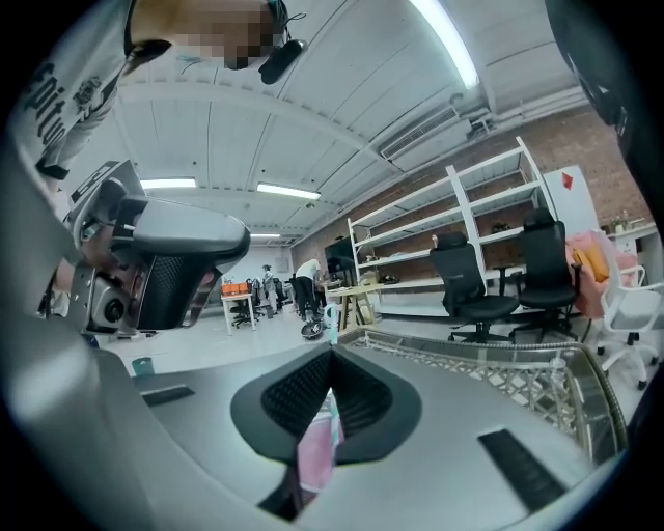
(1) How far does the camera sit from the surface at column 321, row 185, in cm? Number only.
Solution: 290.0
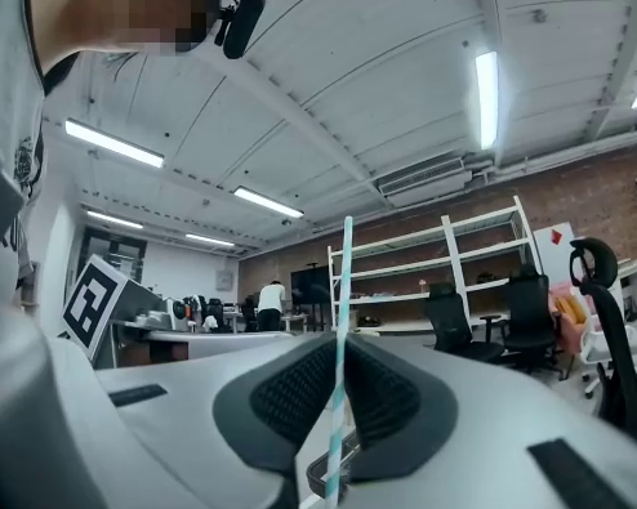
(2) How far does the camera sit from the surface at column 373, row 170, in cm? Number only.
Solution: 243.9
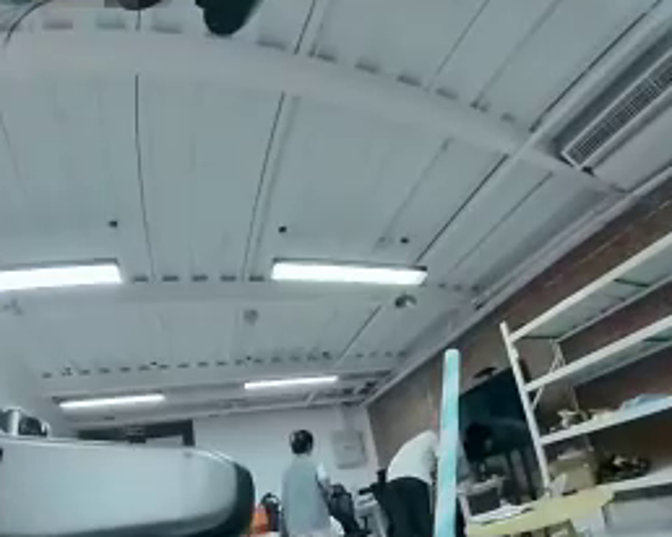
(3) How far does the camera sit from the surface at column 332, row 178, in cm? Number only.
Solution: 247.4
